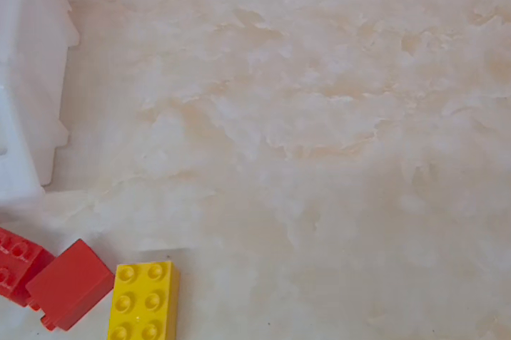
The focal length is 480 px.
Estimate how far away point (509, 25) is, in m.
0.397
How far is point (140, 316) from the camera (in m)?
0.267
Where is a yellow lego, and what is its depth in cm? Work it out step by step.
Position in the image: (142, 322)
Opposite edges: (111, 309), (175, 313)
Size in pixels = sqrt((175 - 111)^2 + (313 - 309)^2) = 64 px
Physical size ≈ 3.5 cm
Distance = focal length * physical size / size in pixels = 480 * 3.5 / 64 = 26.2 cm
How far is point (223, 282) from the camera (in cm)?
29.6
